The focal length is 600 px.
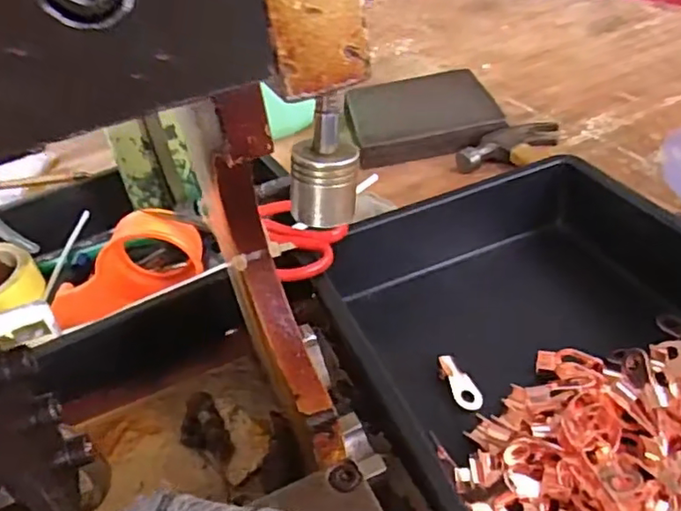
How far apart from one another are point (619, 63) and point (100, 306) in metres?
0.70

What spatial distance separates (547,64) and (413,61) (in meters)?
0.20

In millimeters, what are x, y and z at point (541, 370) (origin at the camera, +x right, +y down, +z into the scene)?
(131, 75, 390)

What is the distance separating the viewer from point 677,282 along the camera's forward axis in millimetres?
430

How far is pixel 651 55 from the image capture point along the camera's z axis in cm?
78.9

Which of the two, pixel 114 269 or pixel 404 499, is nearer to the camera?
pixel 404 499

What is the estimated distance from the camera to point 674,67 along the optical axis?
0.75 metres

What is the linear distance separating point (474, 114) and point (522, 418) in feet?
1.31

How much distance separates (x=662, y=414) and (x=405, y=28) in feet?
2.76

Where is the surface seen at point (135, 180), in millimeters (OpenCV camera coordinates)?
(-182, -67, 535)

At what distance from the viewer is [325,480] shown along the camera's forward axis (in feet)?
0.87

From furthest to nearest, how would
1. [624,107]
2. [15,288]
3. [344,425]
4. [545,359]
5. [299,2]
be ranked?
[624,107]
[15,288]
[545,359]
[344,425]
[299,2]

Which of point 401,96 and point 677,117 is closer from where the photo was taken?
point 677,117

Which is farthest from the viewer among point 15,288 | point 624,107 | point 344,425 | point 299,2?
point 624,107

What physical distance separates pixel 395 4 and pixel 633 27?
45.3cm

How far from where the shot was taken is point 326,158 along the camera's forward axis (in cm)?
22.0

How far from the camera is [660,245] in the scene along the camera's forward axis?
1.457ft

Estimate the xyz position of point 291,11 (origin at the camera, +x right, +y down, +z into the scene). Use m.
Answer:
(-0.007, -0.036, 0.089)

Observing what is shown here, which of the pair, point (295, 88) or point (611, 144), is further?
point (611, 144)

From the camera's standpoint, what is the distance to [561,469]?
31.4cm

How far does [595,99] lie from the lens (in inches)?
27.91

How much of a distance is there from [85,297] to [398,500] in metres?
0.28

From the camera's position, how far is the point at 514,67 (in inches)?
32.57
